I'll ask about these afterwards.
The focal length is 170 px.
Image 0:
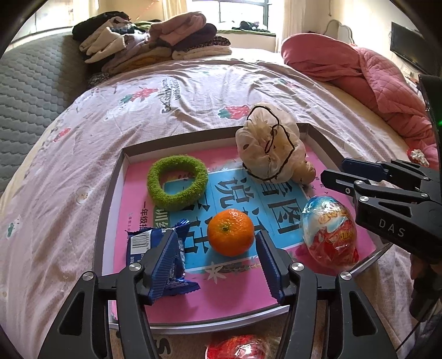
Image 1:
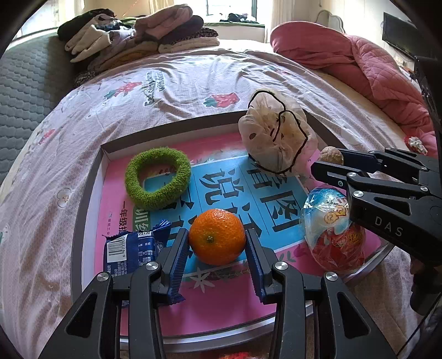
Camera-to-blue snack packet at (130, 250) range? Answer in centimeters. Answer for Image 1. 10.7cm from the camera.
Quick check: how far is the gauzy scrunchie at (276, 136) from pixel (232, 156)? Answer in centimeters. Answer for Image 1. My estimate is 5.7cm.
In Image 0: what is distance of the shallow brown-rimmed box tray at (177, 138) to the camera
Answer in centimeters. It's roughly 22.9cm from the lens.
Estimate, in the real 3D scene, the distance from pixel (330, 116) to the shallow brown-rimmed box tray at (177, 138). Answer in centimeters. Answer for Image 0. Roughly 35.8cm in a straight line.
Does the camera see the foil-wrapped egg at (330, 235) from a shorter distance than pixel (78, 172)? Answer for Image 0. yes
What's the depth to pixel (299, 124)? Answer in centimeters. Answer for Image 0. The camera is 24.1cm from pixel (299, 124).
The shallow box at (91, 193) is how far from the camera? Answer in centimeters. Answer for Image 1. Somewhere near 15.3cm.
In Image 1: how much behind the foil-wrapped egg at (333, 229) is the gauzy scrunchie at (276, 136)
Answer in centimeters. About 7.2cm further away.
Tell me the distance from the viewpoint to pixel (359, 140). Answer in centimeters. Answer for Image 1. It's 20.8cm away.
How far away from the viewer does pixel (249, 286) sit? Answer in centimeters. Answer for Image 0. Depth: 12.9cm.
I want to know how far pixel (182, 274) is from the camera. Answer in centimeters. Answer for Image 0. About 12.2cm.
